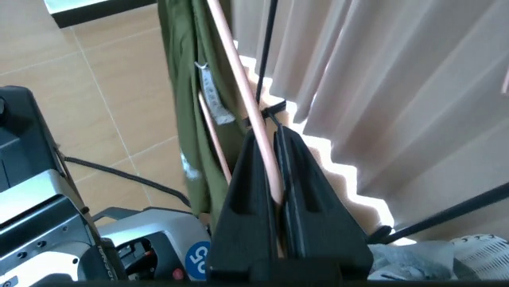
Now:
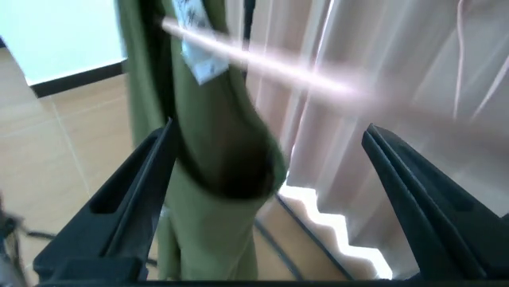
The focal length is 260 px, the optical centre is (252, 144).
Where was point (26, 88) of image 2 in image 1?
[48, 16]
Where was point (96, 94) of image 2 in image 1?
[117, 27]
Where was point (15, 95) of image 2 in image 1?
[37, 23]
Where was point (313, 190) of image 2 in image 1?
[329, 141]
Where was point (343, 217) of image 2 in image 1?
[355, 169]
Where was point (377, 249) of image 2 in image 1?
[383, 200]
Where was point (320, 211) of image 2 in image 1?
[333, 161]
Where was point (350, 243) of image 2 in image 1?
[358, 192]
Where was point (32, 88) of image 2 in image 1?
[53, 16]
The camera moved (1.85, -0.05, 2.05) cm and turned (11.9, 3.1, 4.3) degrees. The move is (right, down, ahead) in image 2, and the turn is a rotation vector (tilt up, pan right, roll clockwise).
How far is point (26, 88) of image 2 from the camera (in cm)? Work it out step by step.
Match in image 1: (48, 16)
Lens distortion: small
Without the rotation = (48, 16) rotated by (-11.9, -3.1, -4.3) degrees = (33, 89)
Shift in x = 33 - 26 = 7 px, too small to triangulate
Estimated depth ≈ 161.6 cm
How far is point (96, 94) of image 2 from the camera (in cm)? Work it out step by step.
Match in image 1: (117, 27)
Lens distortion: small
Without the rotation = (117, 27) rotated by (-11.9, -3.1, -4.3) degrees = (102, 95)
Shift in x = 102 - 96 = 6 px, too small to triangulate
Estimated depth ≈ 158.0 cm
